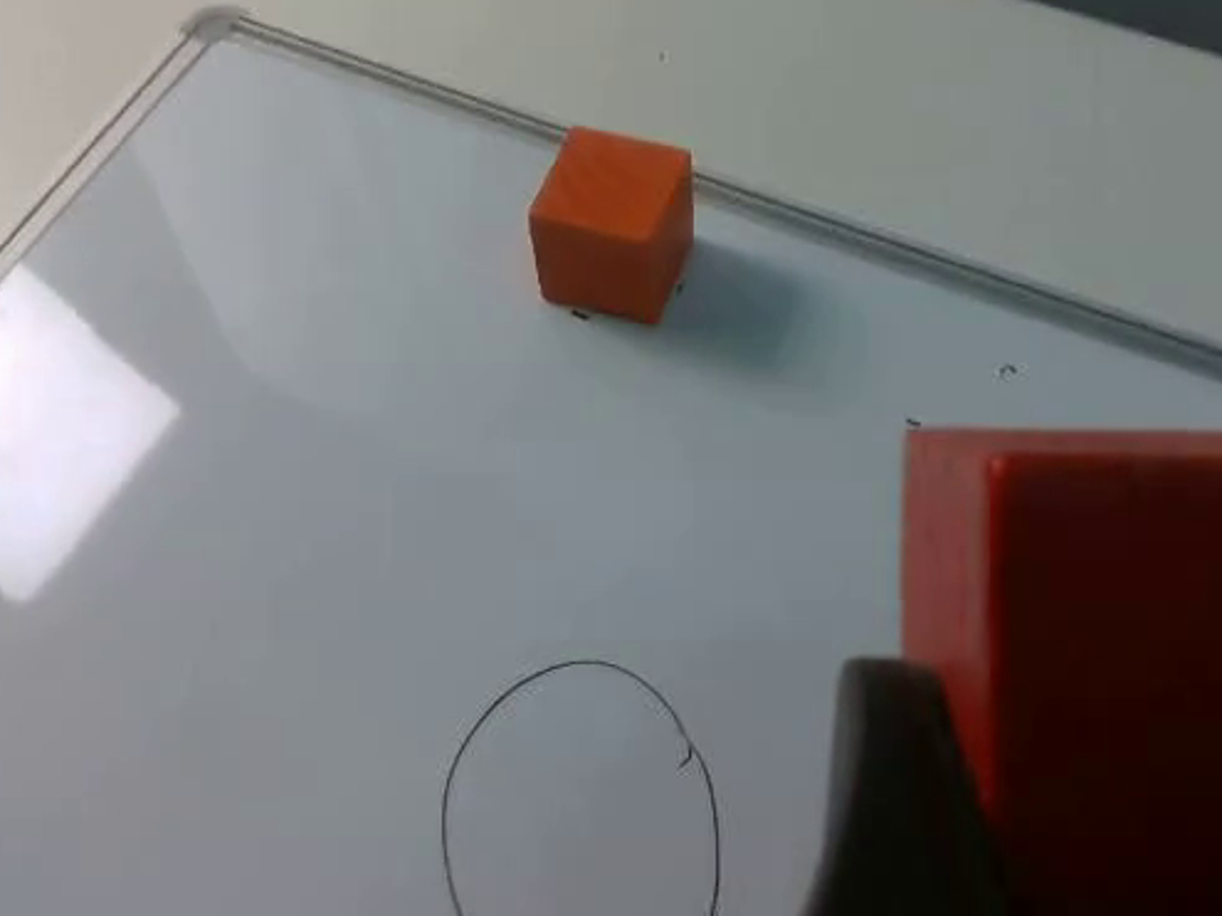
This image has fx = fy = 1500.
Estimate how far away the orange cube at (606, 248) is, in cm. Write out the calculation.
Actual size ≈ 6.7 cm
Edge pixels: (593, 308), (630, 139)
Size in pixels = sqrt((630 - 593)^2 + (308 - 139)^2) = 173 px
Depth = focal length * actual size / size in pixels = 1500 * 6.7 / 173 = 58.1 cm
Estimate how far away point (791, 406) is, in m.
0.57
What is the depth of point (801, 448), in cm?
55.9
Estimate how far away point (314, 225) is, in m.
0.63
